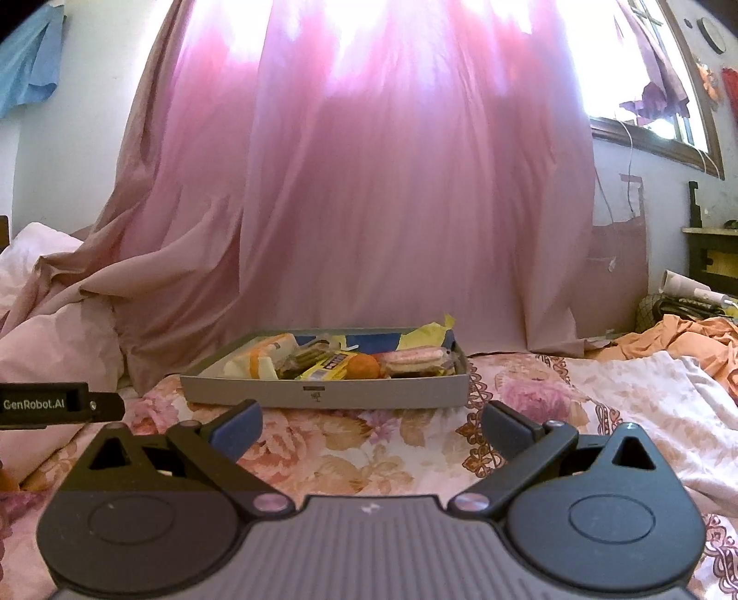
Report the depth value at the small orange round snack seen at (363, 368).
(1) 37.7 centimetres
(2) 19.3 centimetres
1

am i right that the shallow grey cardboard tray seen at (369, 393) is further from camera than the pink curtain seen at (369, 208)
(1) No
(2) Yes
1

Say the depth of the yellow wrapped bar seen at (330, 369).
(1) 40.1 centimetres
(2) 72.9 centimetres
1

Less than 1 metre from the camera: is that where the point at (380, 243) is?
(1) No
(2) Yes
2

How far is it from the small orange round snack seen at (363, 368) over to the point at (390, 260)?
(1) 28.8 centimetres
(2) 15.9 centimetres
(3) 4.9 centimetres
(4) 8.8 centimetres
1

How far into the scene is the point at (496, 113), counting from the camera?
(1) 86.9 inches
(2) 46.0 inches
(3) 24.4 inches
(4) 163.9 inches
3

